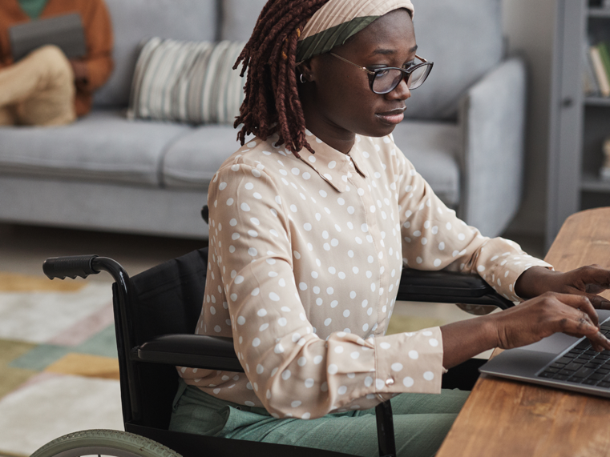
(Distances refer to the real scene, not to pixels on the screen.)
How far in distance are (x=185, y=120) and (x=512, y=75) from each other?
1.21 meters

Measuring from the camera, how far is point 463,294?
127 centimetres

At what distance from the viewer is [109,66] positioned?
12.2 feet

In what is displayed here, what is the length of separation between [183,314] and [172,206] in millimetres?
1950

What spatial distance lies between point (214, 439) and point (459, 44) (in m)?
2.52

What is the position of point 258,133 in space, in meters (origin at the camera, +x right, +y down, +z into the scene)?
(-0.06, -0.12, 1.12)

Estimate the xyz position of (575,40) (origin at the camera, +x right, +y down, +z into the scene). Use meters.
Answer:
(0.93, -0.65, 3.24)

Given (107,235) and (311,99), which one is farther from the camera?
(107,235)

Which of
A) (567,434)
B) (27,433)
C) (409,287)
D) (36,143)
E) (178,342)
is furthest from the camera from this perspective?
(36,143)

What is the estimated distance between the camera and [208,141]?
3127 millimetres

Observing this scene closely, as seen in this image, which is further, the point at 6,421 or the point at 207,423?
the point at 6,421

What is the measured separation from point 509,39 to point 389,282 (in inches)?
105

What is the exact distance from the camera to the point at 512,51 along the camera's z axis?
3.61m

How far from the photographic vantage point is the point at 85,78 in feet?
11.7

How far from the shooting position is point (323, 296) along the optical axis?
1.08m

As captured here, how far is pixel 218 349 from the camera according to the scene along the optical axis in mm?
1016

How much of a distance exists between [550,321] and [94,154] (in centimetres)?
248

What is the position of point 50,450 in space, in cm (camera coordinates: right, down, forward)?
(-29, 25, 103)

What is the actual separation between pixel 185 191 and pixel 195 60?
674 millimetres

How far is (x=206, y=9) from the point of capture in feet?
12.1

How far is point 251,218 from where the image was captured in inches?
39.6

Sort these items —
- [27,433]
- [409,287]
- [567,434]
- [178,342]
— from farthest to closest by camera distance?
[27,433]
[409,287]
[178,342]
[567,434]

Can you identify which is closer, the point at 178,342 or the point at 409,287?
the point at 178,342
